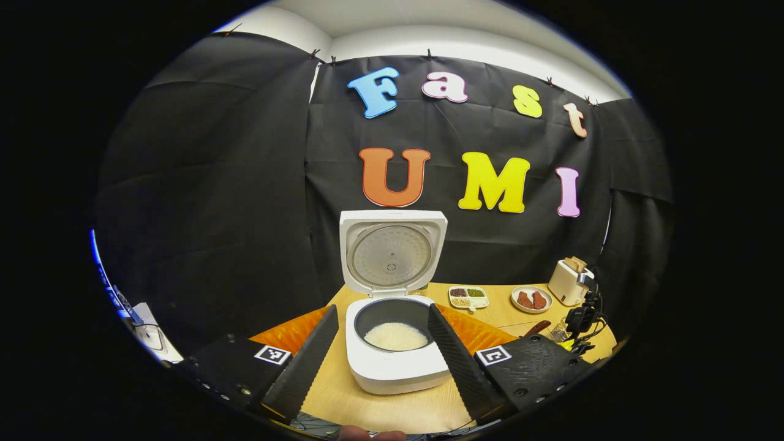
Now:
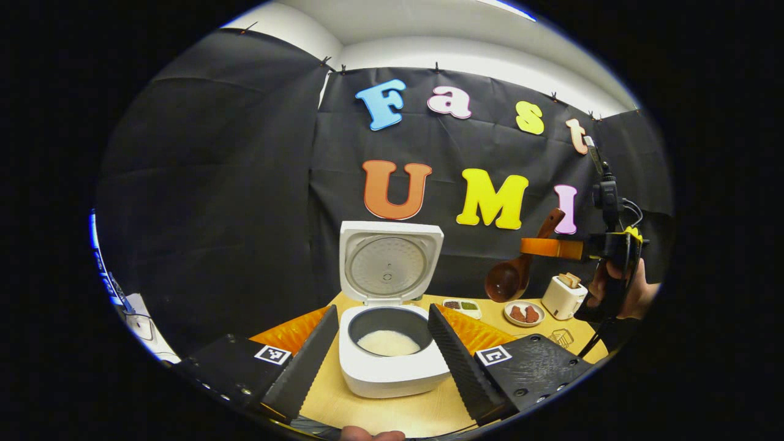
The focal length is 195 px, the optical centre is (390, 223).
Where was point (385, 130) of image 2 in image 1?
[380, 118]
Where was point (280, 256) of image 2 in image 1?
[282, 252]
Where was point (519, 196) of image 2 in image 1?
[521, 179]
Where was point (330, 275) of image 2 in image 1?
[333, 268]
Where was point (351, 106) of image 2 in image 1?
[343, 95]
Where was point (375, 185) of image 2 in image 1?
[373, 173]
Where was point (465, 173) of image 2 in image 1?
[465, 156]
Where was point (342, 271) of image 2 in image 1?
[344, 263]
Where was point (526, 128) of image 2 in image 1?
[524, 112]
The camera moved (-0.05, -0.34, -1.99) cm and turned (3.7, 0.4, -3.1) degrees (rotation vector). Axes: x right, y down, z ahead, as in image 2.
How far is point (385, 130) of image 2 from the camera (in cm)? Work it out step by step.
In image 1: (380, 118)
Lens distortion: too large to triangulate
Depth ≈ 89.2 cm
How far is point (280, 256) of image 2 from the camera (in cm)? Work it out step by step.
In image 1: (282, 252)
Lens distortion: too large to triangulate
Depth ≈ 77.9 cm
